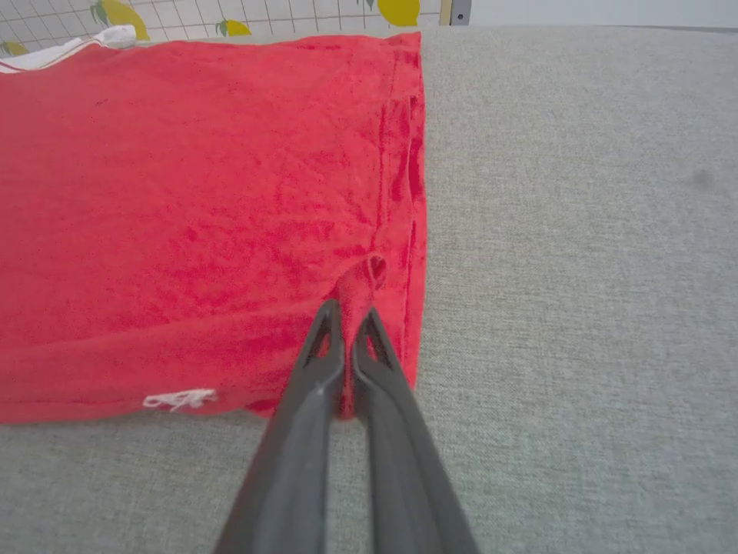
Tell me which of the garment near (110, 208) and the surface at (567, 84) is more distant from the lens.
Probably the surface at (567, 84).
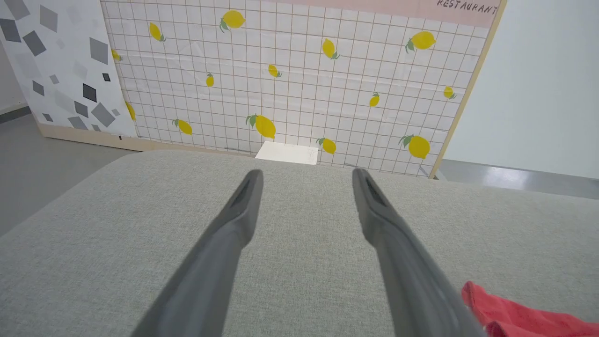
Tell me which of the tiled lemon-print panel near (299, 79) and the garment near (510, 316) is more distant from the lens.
Probably the tiled lemon-print panel.
